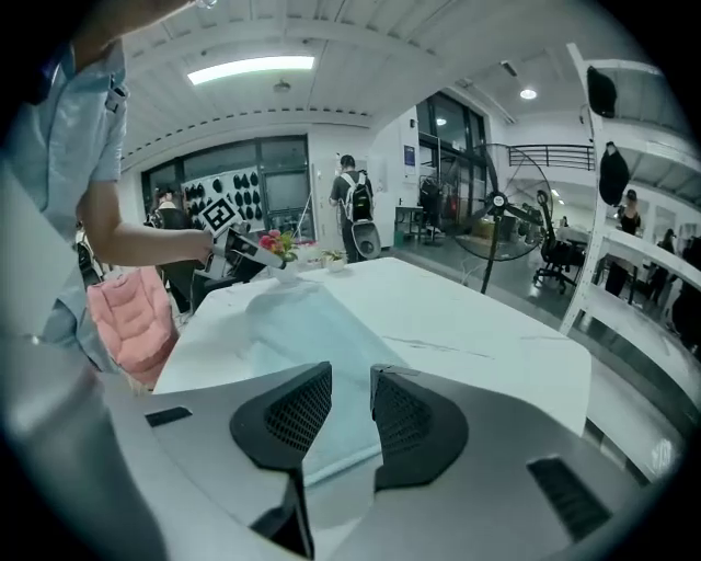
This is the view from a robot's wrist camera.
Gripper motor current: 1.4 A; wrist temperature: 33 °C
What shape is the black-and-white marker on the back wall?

It is a square, tilted so it looks like a diamond.

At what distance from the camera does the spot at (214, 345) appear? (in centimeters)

23.7

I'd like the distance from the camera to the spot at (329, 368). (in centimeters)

10.0

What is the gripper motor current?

1.4 A

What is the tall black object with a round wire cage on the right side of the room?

A standing fan

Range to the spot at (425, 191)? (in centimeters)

329.6

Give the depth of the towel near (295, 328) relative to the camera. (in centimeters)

29.1

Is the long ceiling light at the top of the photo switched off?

No, the long ceiling light is on.

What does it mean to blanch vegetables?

Boil briefly, then cool in ice water

